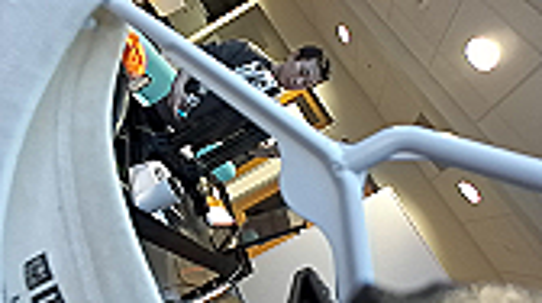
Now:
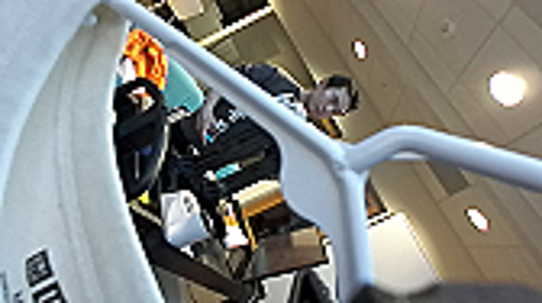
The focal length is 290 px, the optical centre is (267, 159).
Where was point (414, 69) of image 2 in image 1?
[395, 45]
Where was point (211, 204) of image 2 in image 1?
[190, 182]
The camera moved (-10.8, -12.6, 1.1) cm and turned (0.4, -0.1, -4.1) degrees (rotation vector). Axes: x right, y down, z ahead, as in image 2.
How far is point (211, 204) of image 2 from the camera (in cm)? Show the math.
Match in image 1: (190, 182)
Lens distortion: small
Corrected for the turn = (190, 182) rotated by (-0.4, 0.1, 4.1) degrees = (189, 178)
Disparity in y = 178 - 204 = -26 px
Pixels from centre = 178 - 159 = 19 px
Depth = (focal length · move down - pixels from centre · move ahead) / disparity = (290 · (-12.6) - 19 · 1.1) / (-26) = (-3654 - 20.9) / (-26) = -3674.9 / (-26) = 141.3 cm
